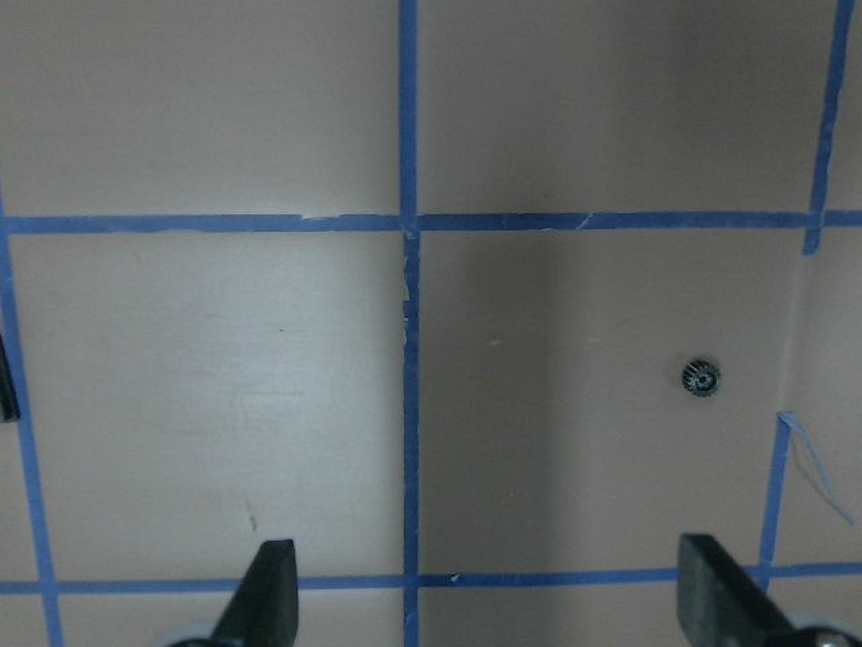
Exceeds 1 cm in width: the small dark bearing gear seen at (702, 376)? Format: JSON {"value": true}
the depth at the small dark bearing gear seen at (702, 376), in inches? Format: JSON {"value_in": 15.4}
